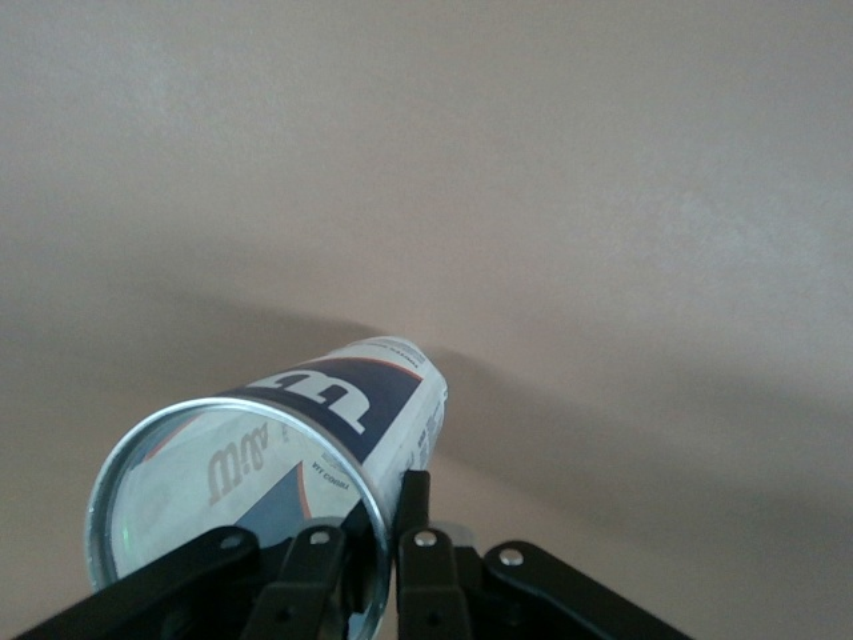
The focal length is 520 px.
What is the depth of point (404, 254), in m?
0.355
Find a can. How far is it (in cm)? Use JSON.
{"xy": [271, 456], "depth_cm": 19.3}
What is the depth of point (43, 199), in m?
0.356
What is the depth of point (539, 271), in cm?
35.5
